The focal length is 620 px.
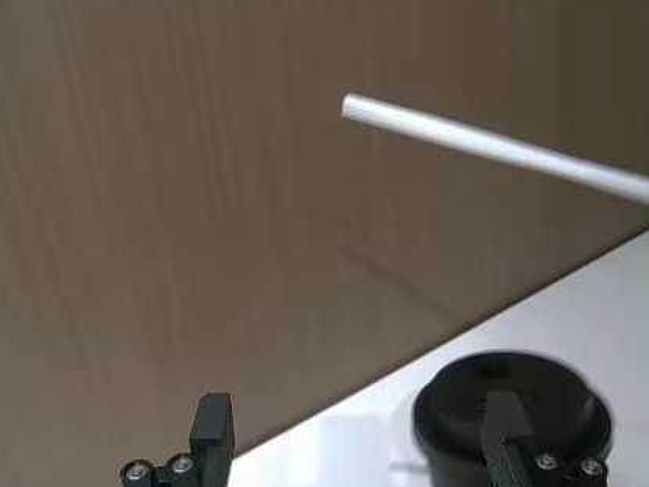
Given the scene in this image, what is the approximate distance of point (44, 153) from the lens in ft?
0.98

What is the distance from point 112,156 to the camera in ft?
1.04

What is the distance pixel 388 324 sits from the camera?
449 mm

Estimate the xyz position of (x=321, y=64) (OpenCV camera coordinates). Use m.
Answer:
(-0.002, -0.109, 0.382)

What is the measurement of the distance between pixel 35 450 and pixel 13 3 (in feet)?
0.71

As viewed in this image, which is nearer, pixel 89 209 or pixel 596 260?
pixel 89 209

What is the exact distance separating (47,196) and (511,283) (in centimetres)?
38.2

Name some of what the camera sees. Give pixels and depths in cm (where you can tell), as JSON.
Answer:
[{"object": "straw", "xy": [540, 157]}, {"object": "cup", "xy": [455, 439], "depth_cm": 24.1}]

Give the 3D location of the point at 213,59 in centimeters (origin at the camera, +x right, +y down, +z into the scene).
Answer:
(-6.0, -10.0, 34.1)

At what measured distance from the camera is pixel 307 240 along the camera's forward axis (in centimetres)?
39.5

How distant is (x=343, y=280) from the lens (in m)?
0.42

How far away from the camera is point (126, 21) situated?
31.2cm

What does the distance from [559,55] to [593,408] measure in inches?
14.15

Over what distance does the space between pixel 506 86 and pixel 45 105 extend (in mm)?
334

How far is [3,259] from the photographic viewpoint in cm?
29.4

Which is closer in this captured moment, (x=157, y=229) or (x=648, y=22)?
(x=157, y=229)

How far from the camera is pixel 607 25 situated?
0.55 m
